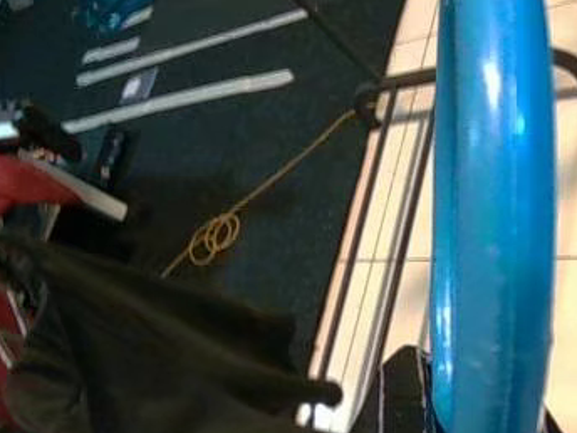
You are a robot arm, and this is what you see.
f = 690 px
Point [428, 391] has a depth from the camera of 0.080 m.
The depth of point [31, 383] is 0.508 m.
Relative to the camera, point [453, 406] sits at a depth of 0.063 m.
Depth comparison of point [480, 425] and point [62, 365]: the farther is point [62, 365].
In this photo, of point [378, 111] and point [57, 396], the more distant one is point [378, 111].
From point [31, 383] to point [453, 406] it is 0.498 m.
